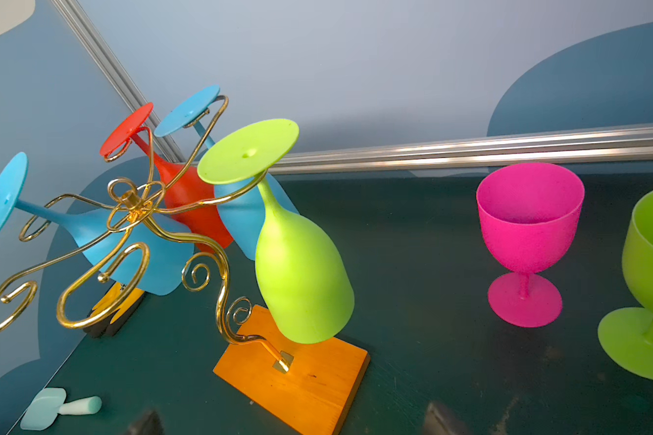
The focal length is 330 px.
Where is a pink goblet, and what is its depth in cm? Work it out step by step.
Pixel: (529, 196)
Opposite edges: (505, 320), (536, 162)
Size in the image = √((536 - 505)² + (320 - 162)²) = 161 px
Physical size ≈ 18.2 cm
Depth = focal length · physical size / size in the image = 330 · 18.2 / 161 = 37.3 cm
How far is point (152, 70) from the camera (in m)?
0.768
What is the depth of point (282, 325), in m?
0.305
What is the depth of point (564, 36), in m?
0.401
